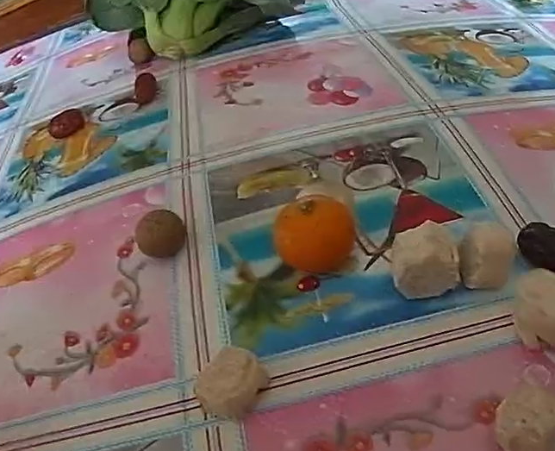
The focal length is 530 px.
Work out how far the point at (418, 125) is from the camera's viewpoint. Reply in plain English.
Relative to the camera, the point at (418, 125) sits at a depth of 287 mm.
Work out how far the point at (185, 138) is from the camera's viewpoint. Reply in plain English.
Relative to the camera, the point at (185, 138) sits at a depth of 320 mm.
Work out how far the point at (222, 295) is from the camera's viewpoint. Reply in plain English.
Relative to the camera, the point at (222, 295) sits at a depth of 217 mm.
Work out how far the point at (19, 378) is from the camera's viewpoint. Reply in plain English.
Relative to the camera, the point at (19, 378) sits at a depth of 204 mm.
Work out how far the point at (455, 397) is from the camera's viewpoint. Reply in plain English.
Relative to the camera, the point at (455, 397) sits at a depth of 162 mm.
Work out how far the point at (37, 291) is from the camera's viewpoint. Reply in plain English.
Relative to the camera, the point at (37, 291) sits at a depth of 243 mm.
